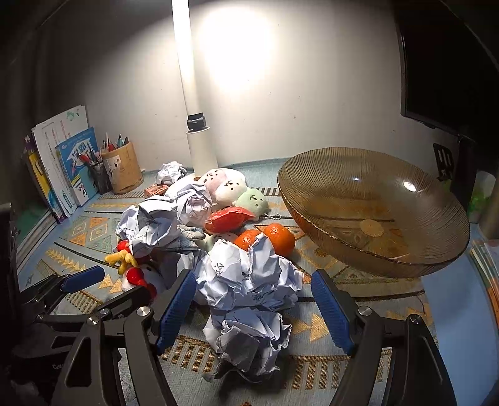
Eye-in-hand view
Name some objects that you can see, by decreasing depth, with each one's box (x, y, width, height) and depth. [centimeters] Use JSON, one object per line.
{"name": "wooden pen holder", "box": [101, 142, 42, 53], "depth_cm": 38.8}
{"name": "crumpled white paper", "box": [156, 161, 31, 25], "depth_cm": 37.4}
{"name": "plush toy", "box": [221, 168, 25, 16], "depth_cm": 37.3}
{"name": "plush toy", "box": [198, 169, 29, 30], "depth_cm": 28.1}
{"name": "plush toy", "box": [215, 178, 32, 29], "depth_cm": 27.2}
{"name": "plush toy", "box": [233, 188, 35, 29], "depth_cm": 26.8}
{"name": "brown glass bowl", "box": [278, 147, 192, 131], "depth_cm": 25.9}
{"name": "crumpled white paper", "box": [171, 183, 41, 45], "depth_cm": 24.1}
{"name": "plush toy", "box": [205, 206, 51, 27], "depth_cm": 19.8}
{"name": "plush toy", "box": [104, 249, 35, 26], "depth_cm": 14.9}
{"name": "crumpled white paper", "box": [116, 196, 64, 62], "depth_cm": 13.8}
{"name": "crumpled white paper", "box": [194, 233, 109, 78], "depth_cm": 11.1}
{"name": "crumpled white paper", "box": [203, 308, 88, 67], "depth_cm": 10.3}

